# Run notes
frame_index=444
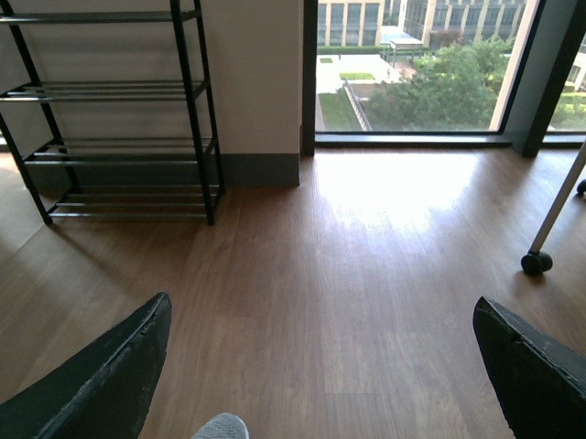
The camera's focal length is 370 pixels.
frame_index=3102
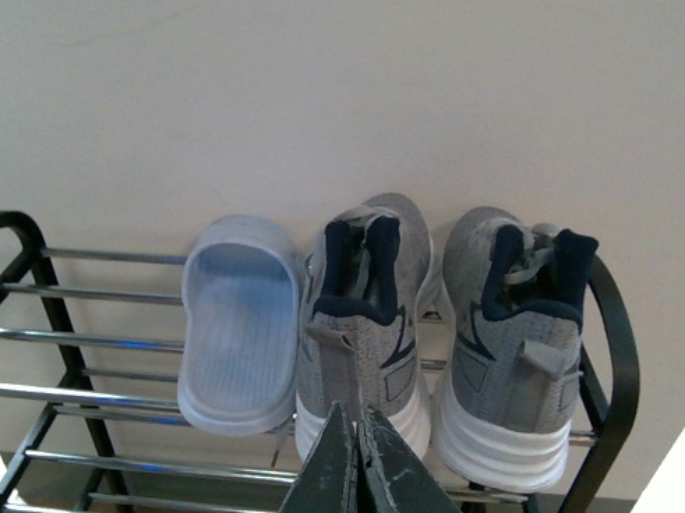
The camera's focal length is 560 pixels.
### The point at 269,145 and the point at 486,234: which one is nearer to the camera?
The point at 486,234.

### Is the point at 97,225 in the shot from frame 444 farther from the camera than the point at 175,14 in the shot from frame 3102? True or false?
True.

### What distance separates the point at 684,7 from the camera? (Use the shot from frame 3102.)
405 millimetres.

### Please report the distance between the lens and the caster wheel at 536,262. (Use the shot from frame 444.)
869 millimetres.

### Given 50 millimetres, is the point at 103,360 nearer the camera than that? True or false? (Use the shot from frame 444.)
False.

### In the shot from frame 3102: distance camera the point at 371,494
80 millimetres.

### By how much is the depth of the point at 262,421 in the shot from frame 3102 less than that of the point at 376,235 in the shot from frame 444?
657 millimetres.

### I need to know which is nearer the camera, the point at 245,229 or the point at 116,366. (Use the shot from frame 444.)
The point at 116,366.

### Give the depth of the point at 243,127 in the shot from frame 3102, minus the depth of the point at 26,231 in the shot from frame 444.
-580 millimetres.

